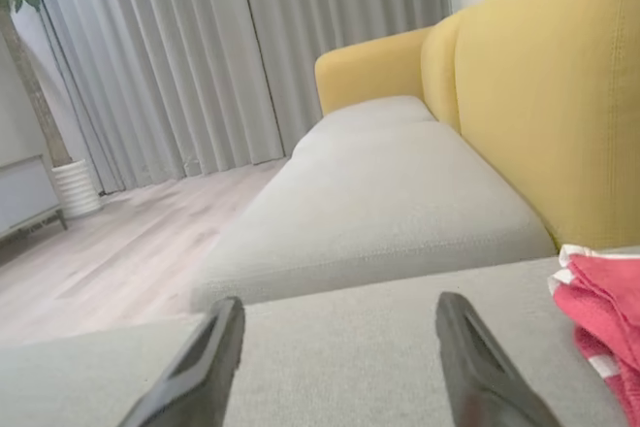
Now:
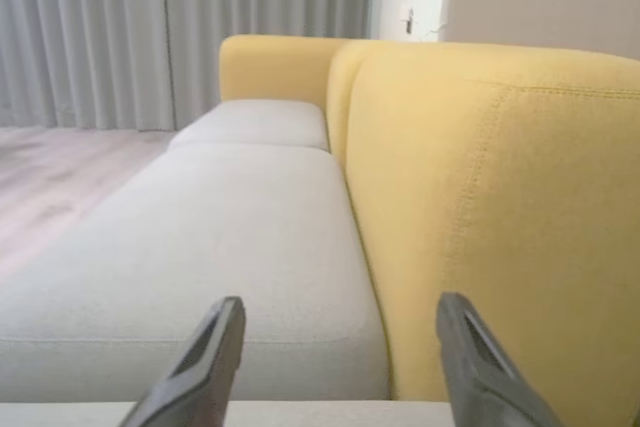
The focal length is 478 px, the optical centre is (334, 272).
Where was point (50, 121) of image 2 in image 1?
[180, 173]
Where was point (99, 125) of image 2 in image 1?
[220, 168]
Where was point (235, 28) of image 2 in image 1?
[324, 51]
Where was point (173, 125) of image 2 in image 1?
[282, 153]
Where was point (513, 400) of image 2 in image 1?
on the gripper
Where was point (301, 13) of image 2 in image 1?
[382, 21]
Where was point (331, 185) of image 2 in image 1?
[454, 140]
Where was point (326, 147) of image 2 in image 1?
[433, 118]
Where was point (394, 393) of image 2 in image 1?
hidden
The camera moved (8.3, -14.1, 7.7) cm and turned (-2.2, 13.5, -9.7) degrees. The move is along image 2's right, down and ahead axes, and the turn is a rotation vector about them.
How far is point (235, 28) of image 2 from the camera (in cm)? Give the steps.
Match in image 1: (324, 51)
Lens distortion: small
Without the rotation = (324, 51) rotated by (2.2, -13.5, 9.7) degrees = (249, 14)
Shift in x = 249 - 235 = 14 px
Pixels from centre = 249 - 334 = -85 px
Depth = (focal length * move right - pixels from centre * move ahead) / shift = (478 * 8.3 - (-85) * 7.7) / 14 = (3967.4 - (-654.5)) / 14 = 4621.9 / 14 = 330.1 cm
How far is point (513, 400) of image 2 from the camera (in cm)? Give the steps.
Match in image 1: it moves with the camera, so can't triangulate
Estimated depth ≈ 8.0 cm
